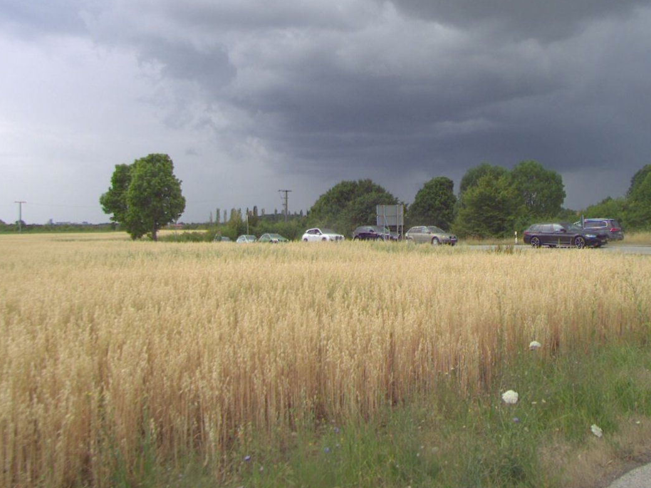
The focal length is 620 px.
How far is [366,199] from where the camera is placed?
73.5 meters

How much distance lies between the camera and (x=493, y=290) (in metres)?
7.07

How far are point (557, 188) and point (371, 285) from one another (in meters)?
59.2

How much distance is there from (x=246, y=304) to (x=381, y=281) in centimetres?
161

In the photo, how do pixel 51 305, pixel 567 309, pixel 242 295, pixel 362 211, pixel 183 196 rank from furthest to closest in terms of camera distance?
1. pixel 362 211
2. pixel 183 196
3. pixel 567 309
4. pixel 242 295
5. pixel 51 305

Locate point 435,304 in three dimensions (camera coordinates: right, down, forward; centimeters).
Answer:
(117, 62, 670)

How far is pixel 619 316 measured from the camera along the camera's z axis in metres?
7.74

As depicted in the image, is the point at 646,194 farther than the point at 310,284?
Yes

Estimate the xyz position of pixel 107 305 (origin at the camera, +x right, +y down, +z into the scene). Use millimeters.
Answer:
(-1731, 465, 4976)

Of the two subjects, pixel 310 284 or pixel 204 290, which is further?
pixel 310 284

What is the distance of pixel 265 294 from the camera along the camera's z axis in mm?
6125

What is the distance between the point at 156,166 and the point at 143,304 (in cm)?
5102

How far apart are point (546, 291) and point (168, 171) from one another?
5027 centimetres

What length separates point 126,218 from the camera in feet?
188

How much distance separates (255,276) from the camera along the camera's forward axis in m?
6.53

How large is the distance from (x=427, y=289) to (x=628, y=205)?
186ft

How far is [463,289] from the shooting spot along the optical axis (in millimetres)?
6862

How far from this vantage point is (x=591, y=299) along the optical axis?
7.81 metres

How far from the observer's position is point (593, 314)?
279 inches

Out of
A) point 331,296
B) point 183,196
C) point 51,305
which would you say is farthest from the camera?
point 183,196

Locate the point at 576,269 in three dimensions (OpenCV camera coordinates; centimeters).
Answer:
(362, 34, 897)

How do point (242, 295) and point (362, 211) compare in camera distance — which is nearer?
point (242, 295)

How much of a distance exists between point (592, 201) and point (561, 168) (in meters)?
6.40
